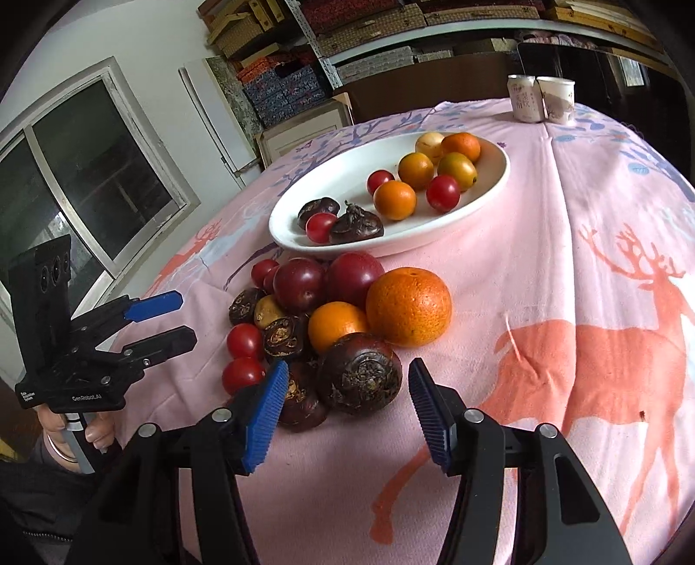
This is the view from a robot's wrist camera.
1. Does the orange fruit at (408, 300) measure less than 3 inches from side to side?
Yes
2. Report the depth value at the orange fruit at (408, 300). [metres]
0.125 metres
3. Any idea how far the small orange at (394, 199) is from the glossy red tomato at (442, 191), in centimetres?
4.0 centimetres
